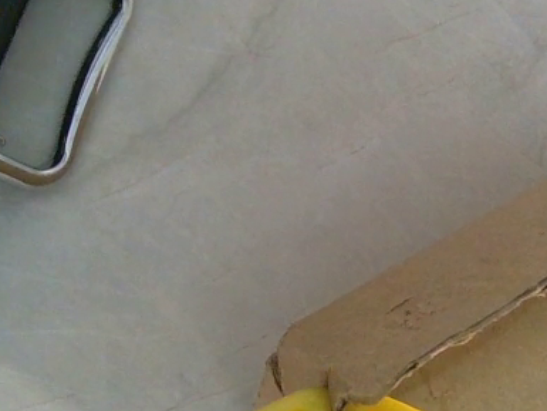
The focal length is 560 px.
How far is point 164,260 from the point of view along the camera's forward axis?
0.835ft

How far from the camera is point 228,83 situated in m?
0.269

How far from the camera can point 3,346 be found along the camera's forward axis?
0.777 ft

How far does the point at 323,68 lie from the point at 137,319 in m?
0.149

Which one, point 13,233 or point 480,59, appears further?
point 480,59

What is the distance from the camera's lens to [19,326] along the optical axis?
0.239 metres

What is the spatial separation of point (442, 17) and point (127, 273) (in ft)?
0.696

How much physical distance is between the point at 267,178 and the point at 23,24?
12.4 cm

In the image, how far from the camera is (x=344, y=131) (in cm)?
28.1

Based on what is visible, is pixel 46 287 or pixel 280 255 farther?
pixel 280 255

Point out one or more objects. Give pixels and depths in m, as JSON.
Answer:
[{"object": "metal handle", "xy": [85, 80], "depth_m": 0.244}]

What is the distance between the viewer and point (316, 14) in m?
0.283

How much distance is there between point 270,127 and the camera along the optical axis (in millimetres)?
272

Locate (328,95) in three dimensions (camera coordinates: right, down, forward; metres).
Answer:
(0.028, -0.055, 0.281)

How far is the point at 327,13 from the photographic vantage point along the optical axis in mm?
285

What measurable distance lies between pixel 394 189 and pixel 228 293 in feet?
0.325

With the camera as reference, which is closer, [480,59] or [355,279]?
[355,279]

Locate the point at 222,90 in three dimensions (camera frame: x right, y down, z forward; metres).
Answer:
(-0.024, -0.054, 0.268)
